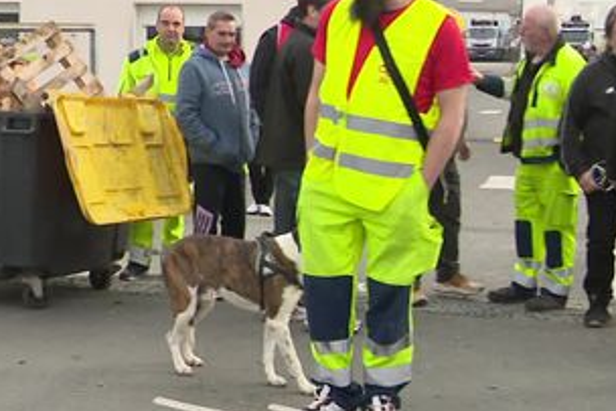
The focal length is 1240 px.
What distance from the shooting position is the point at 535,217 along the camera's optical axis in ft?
27.0

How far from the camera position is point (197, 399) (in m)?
5.83

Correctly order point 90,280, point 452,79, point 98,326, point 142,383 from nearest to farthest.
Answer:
point 452,79, point 142,383, point 98,326, point 90,280

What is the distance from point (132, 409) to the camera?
5602 millimetres

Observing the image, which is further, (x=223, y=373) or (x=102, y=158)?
(x=102, y=158)

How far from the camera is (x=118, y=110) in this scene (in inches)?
321

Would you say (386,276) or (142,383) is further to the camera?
(142,383)

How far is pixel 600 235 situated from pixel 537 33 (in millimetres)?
1378

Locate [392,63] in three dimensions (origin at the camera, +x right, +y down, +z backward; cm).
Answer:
(33, -56, -496)

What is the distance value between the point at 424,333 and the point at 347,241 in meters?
2.38

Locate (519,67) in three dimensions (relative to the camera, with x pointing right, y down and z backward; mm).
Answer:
(1408, -920, -8429)

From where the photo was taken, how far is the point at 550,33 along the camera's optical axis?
809 cm

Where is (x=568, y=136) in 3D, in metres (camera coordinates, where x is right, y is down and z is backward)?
(1.55, -0.41, -7.59)

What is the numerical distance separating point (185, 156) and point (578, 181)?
2.72 m

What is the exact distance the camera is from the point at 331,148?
5.08 metres

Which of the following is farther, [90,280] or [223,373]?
[90,280]

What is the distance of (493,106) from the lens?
3420 cm

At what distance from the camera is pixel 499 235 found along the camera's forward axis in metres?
11.7

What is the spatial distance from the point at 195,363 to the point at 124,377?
0.41 meters

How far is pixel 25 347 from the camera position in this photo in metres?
6.81

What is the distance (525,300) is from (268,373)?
8.73ft

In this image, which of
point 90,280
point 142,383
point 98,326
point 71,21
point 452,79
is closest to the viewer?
point 452,79

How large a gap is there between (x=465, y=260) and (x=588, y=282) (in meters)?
2.44
